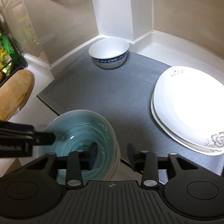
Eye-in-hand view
Which is the far one, the wooden cutting board at (x=8, y=96) or the teal glazed bowl at (x=80, y=138)?

the wooden cutting board

From the camera's point of view, which is nearer: the spot at (x=179, y=93) or the spot at (x=177, y=45)?

the spot at (x=179, y=93)

Quick one: depth of the grey mat at (x=122, y=96) in mm? Spell it out.

two hundred ninety-seven millimetres

Which is the closer of the two, the spot at (x=51, y=31) or the spot at (x=164, y=18)?

the spot at (x=51, y=31)

